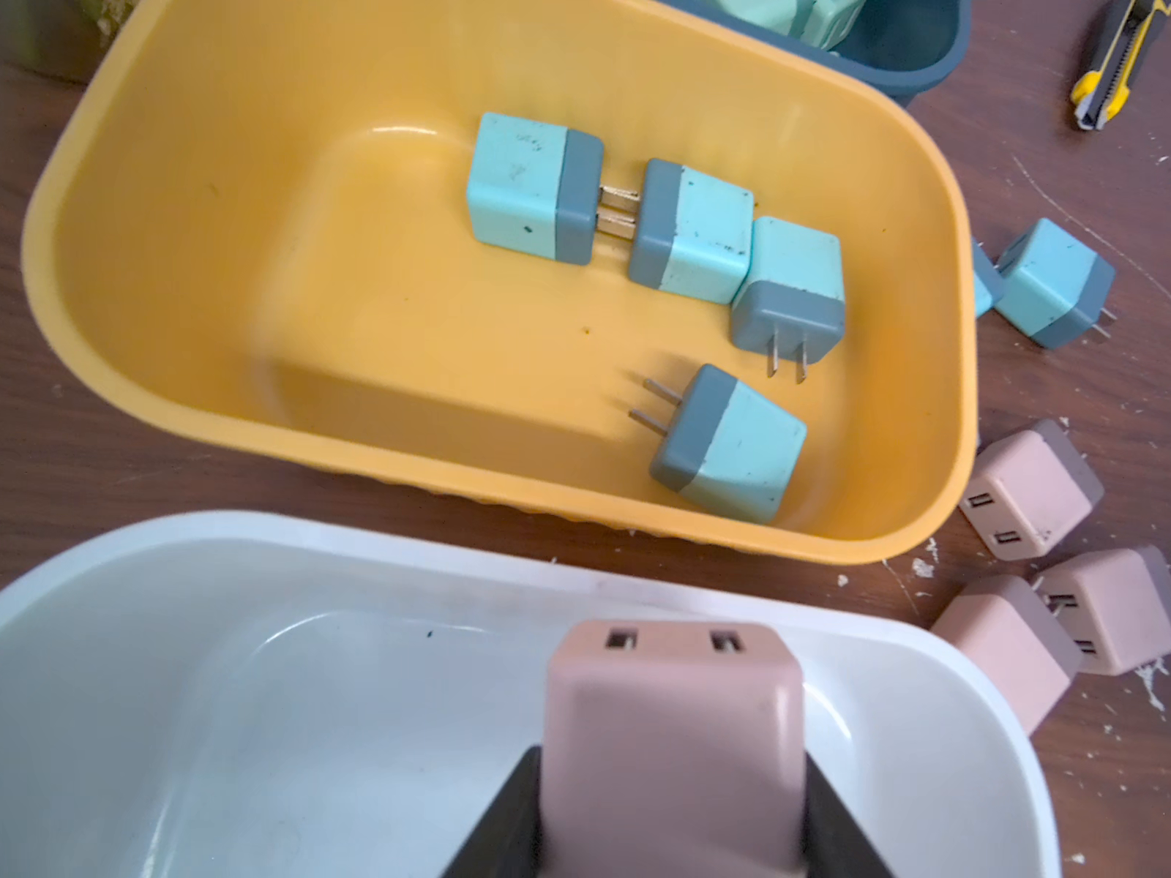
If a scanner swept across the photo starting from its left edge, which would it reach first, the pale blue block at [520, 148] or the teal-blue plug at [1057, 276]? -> The pale blue block
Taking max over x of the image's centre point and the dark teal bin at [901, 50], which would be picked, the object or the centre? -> The object
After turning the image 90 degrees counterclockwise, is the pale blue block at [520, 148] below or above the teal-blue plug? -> Below
